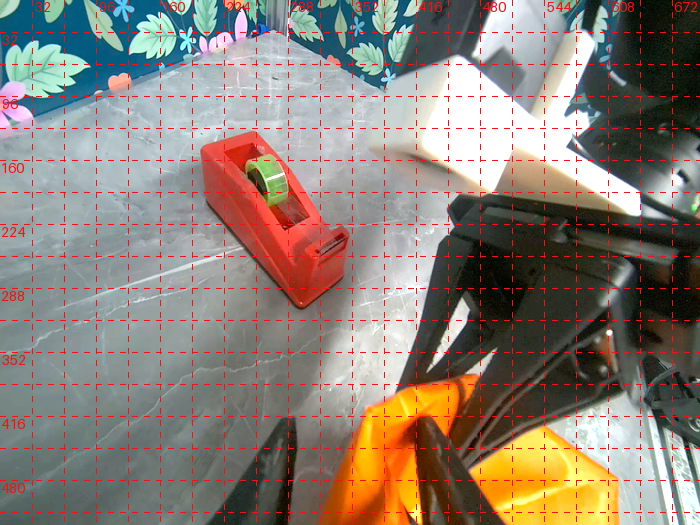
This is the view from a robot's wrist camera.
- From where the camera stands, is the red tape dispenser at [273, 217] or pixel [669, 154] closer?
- Pixel [669, 154]
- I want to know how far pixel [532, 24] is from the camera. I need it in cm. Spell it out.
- Seven centimetres
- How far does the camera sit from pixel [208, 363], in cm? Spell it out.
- Twenty-three centimetres
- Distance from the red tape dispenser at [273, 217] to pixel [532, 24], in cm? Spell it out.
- Twenty-one centimetres
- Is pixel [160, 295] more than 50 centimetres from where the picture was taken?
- No
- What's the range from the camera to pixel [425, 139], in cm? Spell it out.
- Seven centimetres
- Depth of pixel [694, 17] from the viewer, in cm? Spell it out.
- Nine centimetres
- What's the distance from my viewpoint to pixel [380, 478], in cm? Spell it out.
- Nine centimetres
